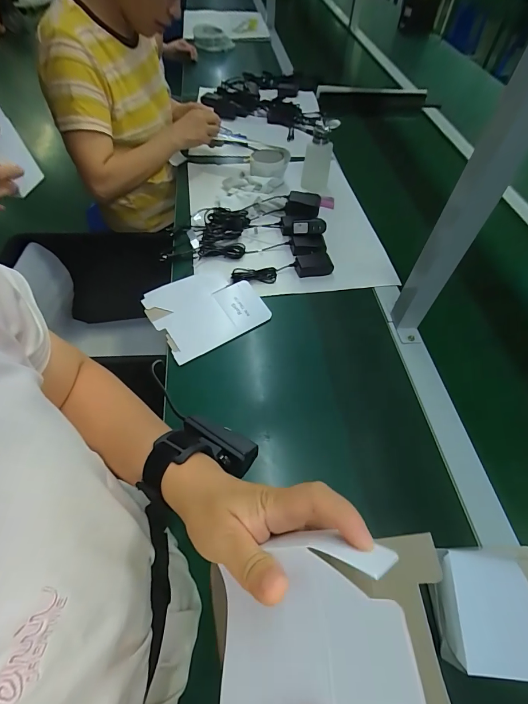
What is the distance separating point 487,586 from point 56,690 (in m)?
0.40

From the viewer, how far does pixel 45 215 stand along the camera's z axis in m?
1.53

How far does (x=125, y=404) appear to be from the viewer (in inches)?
12.30

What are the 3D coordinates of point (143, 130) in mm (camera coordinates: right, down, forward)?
(-283, -521, 801)

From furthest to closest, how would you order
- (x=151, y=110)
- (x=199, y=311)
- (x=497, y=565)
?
(x=151, y=110)
(x=199, y=311)
(x=497, y=565)

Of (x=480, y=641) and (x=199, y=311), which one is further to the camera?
(x=199, y=311)

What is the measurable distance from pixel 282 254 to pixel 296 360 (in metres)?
0.24

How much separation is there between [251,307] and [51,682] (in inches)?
21.19

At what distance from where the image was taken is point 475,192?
439 mm

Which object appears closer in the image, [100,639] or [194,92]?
[100,639]

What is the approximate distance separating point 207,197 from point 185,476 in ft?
2.57

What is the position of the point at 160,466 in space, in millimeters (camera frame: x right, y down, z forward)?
(-79, 86, 258)

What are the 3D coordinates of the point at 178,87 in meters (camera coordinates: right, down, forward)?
(-0.333, -1.036, 1.336)

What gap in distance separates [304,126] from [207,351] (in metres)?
0.86

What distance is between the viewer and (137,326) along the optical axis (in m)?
1.11

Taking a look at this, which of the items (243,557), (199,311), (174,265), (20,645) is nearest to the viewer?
(20,645)

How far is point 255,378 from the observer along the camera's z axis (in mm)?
646

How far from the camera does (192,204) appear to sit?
0.89 m

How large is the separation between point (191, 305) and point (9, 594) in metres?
0.52

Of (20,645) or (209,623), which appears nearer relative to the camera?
(20,645)

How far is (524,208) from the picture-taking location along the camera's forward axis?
69.1 cm

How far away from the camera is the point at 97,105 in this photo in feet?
2.25

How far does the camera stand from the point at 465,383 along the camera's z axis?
2.159 feet
